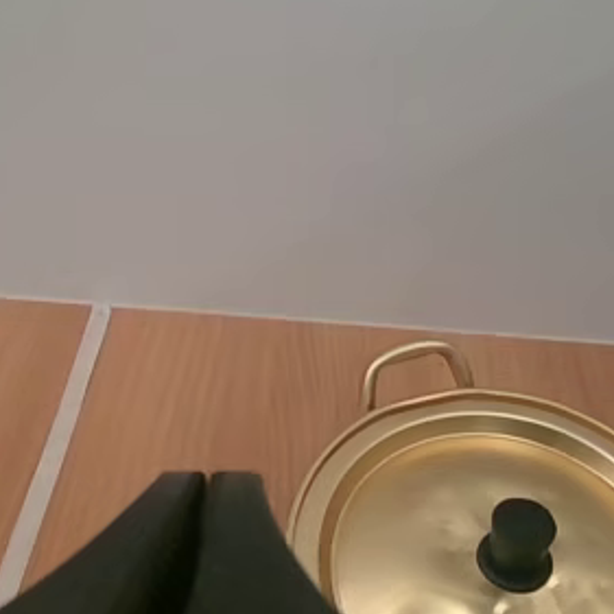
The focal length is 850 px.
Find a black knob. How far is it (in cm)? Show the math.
Position in the image: (521, 540)
Endpoints: (511, 593), (521, 499)
Apparent size = √((521 - 511)² + (593 - 499)²) = 95 px
Actual size ≈ 3.4 cm
Distance from the camera = focal length × actual size / apparent size = 850 × 3.4 / 95 = 30.4 cm
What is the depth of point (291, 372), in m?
0.488
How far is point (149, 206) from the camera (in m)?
0.469
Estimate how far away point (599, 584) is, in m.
0.314
